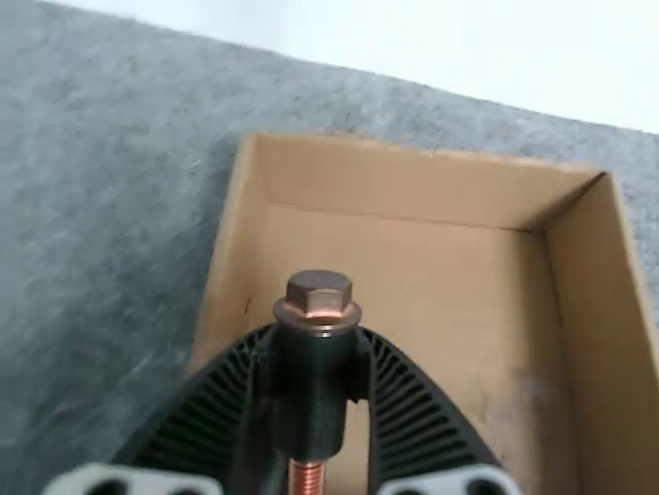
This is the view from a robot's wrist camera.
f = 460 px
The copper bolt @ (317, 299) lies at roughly 10.9 centimeters from the camera.
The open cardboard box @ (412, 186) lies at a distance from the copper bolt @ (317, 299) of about 11.4 centimeters.
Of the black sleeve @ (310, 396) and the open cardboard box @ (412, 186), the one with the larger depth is the open cardboard box.
